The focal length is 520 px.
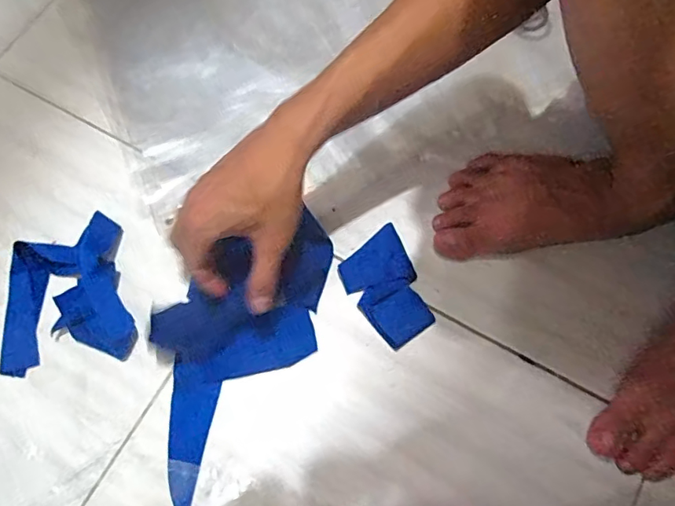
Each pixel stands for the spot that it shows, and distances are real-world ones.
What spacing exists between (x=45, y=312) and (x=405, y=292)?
34.6 centimetres

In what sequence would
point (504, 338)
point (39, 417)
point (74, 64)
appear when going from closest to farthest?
point (39, 417) → point (504, 338) → point (74, 64)

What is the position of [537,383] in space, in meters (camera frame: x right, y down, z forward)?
(0.177, 0.118, 0.494)

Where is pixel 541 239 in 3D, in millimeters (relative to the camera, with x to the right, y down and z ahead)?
(193, -13, 532)

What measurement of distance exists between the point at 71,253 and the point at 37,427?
6.52 inches

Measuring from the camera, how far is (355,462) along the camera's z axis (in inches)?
17.64

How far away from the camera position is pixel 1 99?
1.791 feet

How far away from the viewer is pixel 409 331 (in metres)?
0.49

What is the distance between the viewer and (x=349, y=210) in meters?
0.55

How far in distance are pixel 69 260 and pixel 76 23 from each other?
0.31m

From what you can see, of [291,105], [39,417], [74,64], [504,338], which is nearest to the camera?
[291,105]

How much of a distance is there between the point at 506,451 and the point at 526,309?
0.13 m

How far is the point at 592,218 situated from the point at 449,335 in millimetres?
179

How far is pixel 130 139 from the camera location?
0.54m

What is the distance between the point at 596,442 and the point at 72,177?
559mm

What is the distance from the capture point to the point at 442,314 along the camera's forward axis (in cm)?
50.5

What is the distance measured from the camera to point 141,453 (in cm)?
42.6

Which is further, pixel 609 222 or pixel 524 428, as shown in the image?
pixel 609 222

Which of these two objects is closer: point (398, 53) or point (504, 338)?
point (398, 53)

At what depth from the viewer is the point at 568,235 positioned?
532 millimetres

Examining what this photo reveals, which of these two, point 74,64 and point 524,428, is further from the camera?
point 74,64

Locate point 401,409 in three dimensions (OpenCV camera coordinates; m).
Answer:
(0.055, 0.141, 0.471)

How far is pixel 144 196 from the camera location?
0.52 m
